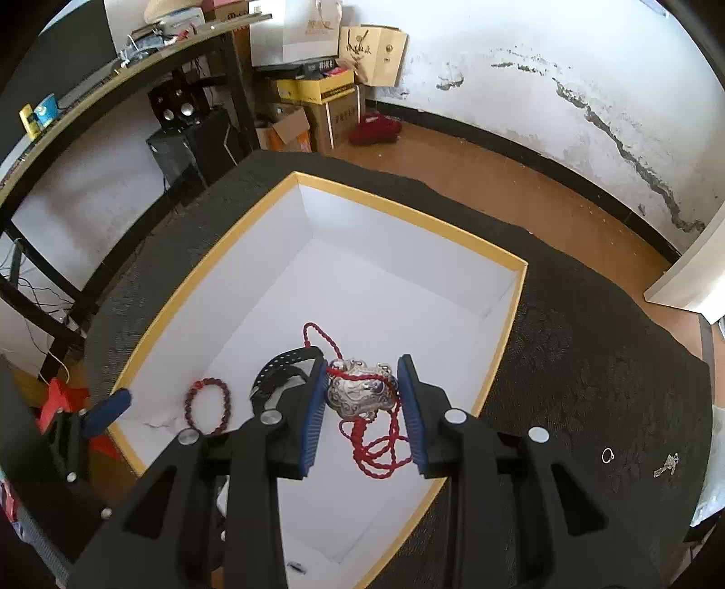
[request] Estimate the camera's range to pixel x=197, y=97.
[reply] Approximately 64 cm.
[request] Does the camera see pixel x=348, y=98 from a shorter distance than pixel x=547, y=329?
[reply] No.
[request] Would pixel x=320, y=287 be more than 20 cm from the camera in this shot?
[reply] Yes.
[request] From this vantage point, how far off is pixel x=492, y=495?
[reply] Approximately 5 cm.
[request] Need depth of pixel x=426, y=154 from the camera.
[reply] Approximately 120 cm.
